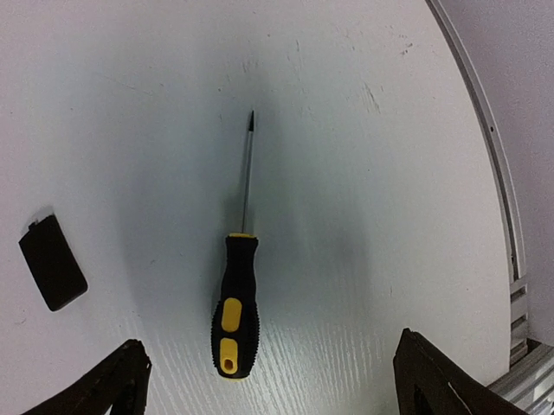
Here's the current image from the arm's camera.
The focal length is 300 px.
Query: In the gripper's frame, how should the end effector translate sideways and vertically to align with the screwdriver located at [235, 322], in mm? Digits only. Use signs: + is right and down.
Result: (-17, 31)
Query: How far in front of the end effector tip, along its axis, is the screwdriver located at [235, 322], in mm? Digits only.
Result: 45
